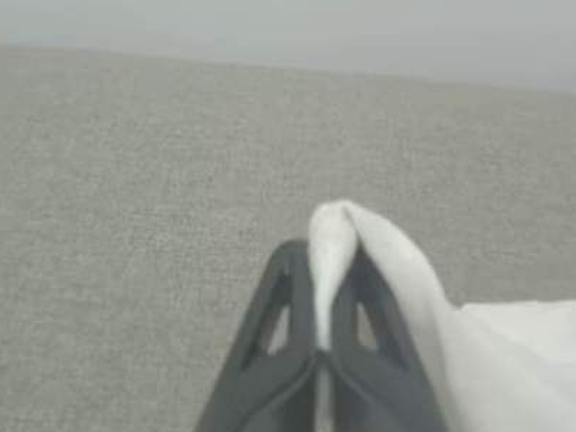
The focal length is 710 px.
(1) how far away is the spot at column 380, row 162 from the camera in this shot
Answer in inches. Format: JSON
Solution: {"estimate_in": 13.0}
(2) Between the spot at column 249, row 196 and the spot at column 559, row 25, which is nearer the lens? Format: JSON
Solution: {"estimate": "spot at column 249, row 196"}
(3) Is the spot at column 493, row 49 in excess of 50 in from the lens? Format: JSON
Solution: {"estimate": false}
(4) Find the distance between the spot at column 222, row 310 and the camera. Answer in inches. Format: JSON
Solution: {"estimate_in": 9.8}
(5) Quick sanity check: the spot at column 232, row 294 more than 7 in out from the camera? Format: JSON
Solution: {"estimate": true}
